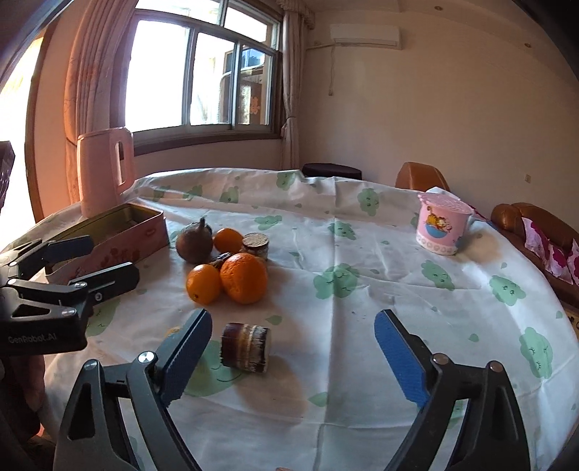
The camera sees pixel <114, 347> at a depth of 0.13 m.
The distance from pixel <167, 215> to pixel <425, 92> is 2.54 m.
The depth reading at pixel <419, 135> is 1.80 m.
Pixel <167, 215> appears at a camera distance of 0.38 m.
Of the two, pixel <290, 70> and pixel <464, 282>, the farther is pixel <290, 70>.
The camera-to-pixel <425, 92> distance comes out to 1.56 m.
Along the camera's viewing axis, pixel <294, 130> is 2.18 m out.
